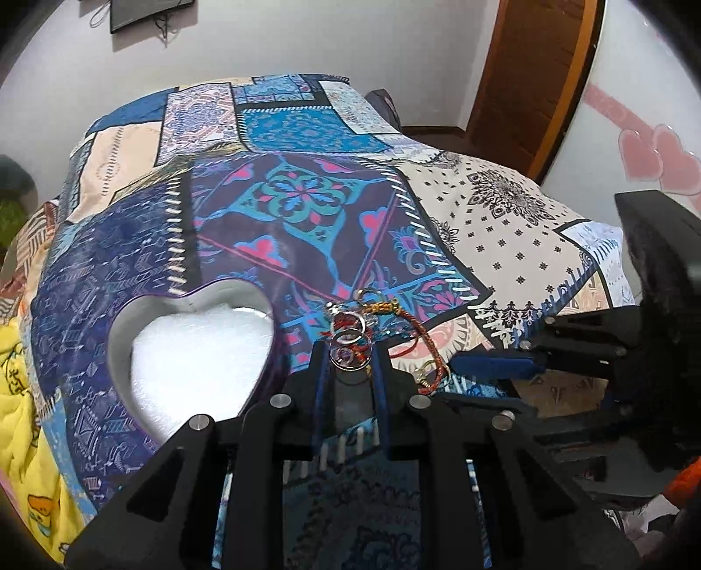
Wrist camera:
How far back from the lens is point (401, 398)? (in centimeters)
Roughly 8 cm
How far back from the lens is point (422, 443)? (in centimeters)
Roughly 6 cm
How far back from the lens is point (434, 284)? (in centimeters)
Roughly 20 cm
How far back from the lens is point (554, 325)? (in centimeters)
Roughly 13 cm
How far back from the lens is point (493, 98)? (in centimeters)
Roughly 142 cm
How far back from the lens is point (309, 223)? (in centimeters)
Roughly 20 cm
